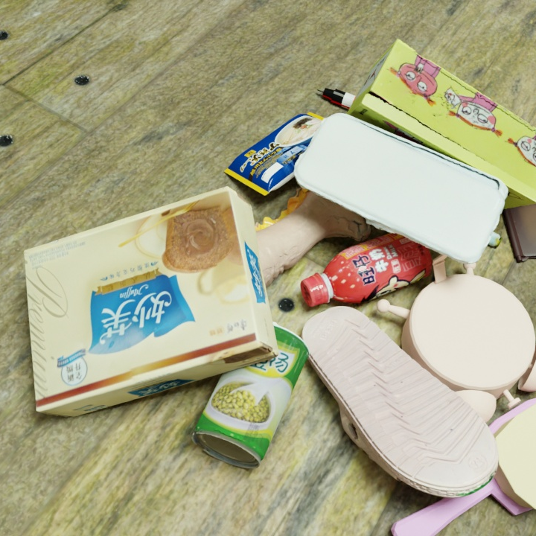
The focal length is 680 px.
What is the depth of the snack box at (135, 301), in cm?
61.1
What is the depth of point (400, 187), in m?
0.669
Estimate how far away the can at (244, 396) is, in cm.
62.7
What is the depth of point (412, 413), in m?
0.615
